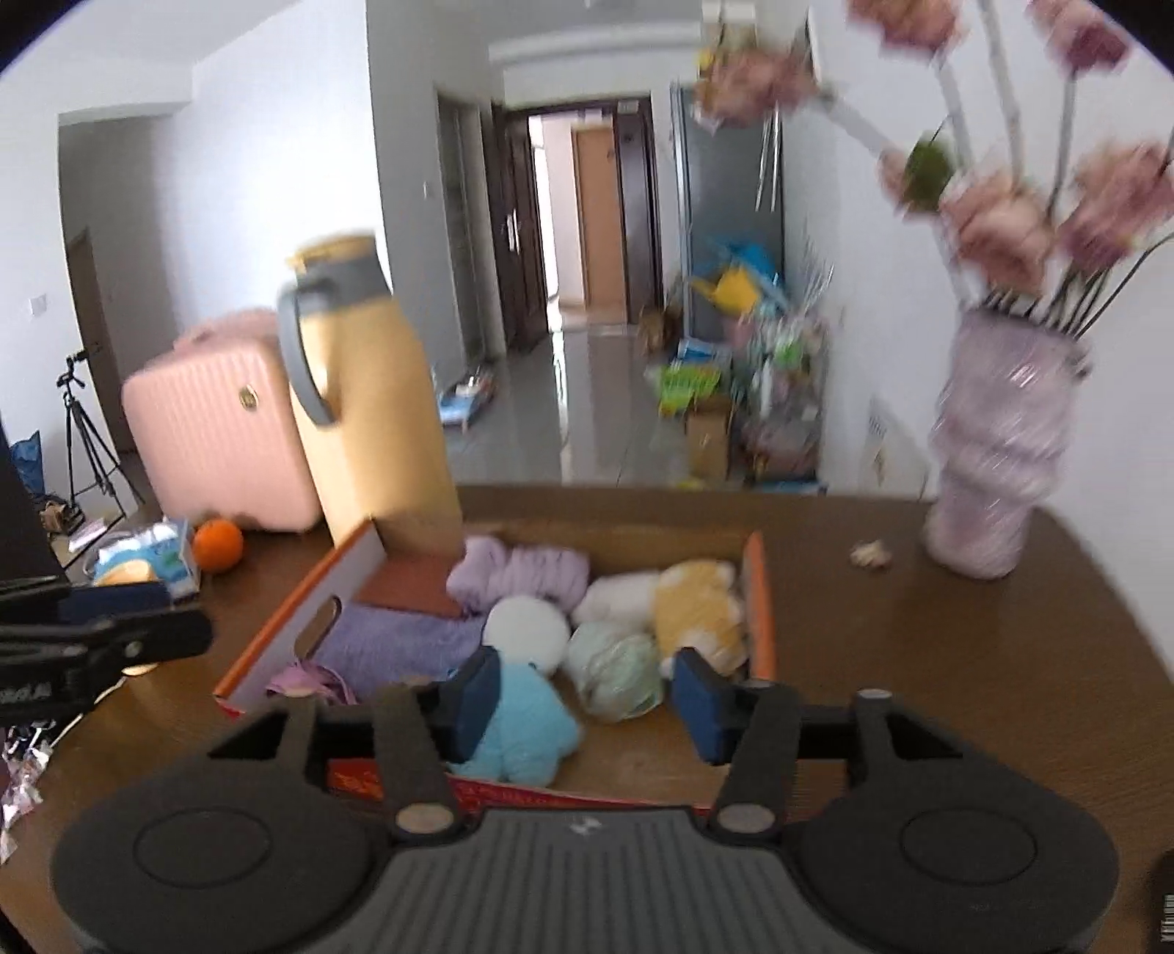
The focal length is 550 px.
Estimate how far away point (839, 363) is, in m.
1.631
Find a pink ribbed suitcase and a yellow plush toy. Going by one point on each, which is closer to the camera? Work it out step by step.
Pink ribbed suitcase: pixel (210, 412), depth ≈ 48.6 cm
Yellow plush toy: pixel (698, 614), depth ≈ 33.1 cm
Compare the depths: 33.1 < 48.6
Closer to the camera: yellow plush toy
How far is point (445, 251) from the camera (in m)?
2.990
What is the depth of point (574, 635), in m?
0.357
